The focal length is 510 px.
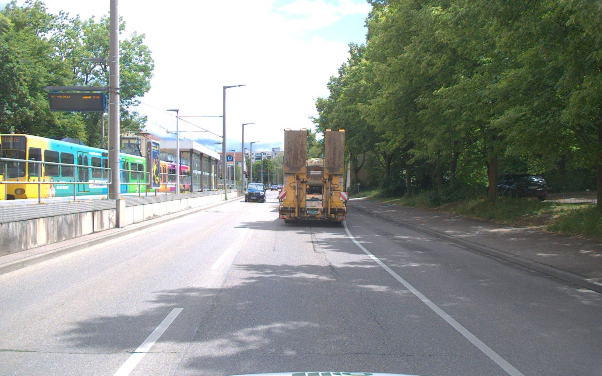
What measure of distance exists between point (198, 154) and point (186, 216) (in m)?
8.60

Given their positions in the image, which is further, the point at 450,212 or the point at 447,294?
the point at 450,212

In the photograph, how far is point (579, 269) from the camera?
9.03 meters

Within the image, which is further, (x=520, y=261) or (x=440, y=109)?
(x=440, y=109)

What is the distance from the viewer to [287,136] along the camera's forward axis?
18.2 metres

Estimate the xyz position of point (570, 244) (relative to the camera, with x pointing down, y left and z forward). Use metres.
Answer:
(1.35, -6.29, 12.03)

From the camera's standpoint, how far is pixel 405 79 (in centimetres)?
2154

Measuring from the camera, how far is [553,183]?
100ft

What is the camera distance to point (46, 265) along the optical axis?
9033mm

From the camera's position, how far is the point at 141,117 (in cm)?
5028

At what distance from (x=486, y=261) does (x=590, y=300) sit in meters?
3.65

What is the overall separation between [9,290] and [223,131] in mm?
37785

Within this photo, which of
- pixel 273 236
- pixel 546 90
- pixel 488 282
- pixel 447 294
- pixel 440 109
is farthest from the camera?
pixel 440 109

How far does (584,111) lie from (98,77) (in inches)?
2043

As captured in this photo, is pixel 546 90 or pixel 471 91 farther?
pixel 471 91

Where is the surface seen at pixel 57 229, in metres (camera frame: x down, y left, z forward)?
(0.96, 5.60, 11.40)

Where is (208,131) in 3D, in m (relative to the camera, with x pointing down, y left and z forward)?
(-4.51, 8.52, 44.33)

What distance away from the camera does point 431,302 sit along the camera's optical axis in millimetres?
6710

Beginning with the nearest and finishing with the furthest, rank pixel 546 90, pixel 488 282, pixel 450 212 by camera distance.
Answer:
1. pixel 488 282
2. pixel 546 90
3. pixel 450 212

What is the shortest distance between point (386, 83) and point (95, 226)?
12.9 metres

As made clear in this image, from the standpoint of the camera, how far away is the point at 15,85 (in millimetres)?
26756

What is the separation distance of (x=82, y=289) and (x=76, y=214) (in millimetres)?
5863

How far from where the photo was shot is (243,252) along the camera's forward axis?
37.9 ft
